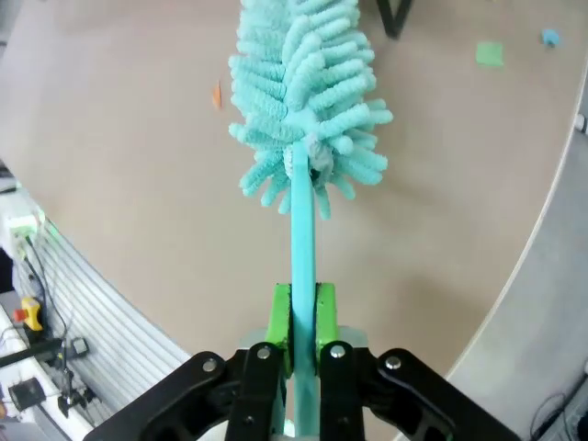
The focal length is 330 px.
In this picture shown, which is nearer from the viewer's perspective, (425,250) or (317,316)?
(317,316)

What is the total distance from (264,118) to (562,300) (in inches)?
49.66

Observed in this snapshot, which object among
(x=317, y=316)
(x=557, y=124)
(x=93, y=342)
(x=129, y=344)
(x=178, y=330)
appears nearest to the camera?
(x=317, y=316)

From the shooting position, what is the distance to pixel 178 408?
81 millimetres

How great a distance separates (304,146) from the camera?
0.475 ft

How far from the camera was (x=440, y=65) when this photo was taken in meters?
0.249

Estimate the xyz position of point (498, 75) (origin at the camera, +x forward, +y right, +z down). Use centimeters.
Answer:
(23.0, 18.0, -13.2)

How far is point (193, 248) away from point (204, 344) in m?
0.116

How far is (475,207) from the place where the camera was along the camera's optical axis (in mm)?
251

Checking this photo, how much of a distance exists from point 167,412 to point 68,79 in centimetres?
59.0

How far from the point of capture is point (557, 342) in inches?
34.98

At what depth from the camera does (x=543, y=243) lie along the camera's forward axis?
0.907 metres

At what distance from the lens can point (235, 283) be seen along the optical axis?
1.121ft

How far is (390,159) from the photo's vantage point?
0.900 ft

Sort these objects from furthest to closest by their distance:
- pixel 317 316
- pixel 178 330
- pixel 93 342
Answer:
pixel 93 342 → pixel 178 330 → pixel 317 316

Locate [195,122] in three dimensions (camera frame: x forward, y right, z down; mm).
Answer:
(344, -108, -115)

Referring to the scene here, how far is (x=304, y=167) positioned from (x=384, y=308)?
0.193 metres

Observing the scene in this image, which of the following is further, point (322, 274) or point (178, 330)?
point (178, 330)

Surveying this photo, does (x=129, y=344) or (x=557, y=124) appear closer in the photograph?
(x=557, y=124)

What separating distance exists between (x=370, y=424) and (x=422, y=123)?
0.988ft

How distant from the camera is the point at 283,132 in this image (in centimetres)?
14.5

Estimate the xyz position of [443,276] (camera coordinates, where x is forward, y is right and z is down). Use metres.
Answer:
(0.266, 0.130, 0.043)

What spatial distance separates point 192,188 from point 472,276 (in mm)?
295
